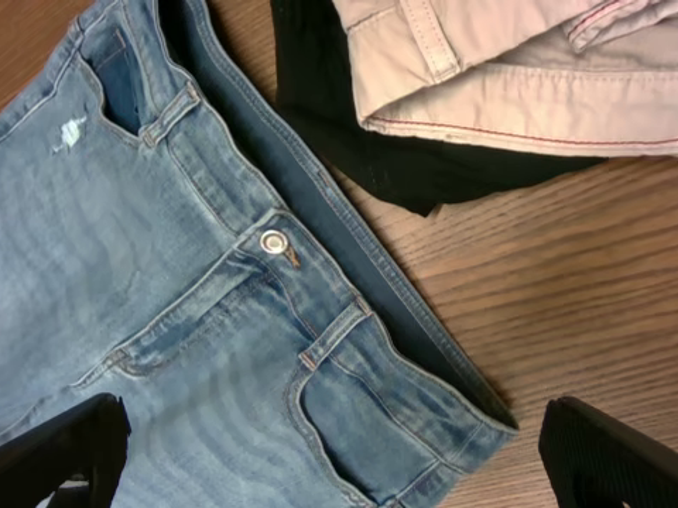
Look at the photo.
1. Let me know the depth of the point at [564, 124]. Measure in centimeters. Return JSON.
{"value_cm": 21.4}
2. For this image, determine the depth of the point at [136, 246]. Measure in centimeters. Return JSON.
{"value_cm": 31.7}
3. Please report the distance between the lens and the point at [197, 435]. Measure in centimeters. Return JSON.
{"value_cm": 32.2}
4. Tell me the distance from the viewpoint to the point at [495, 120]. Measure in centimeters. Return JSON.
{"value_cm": 22.1}
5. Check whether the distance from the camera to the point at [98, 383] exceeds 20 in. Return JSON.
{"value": false}
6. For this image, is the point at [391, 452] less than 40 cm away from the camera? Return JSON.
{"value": true}
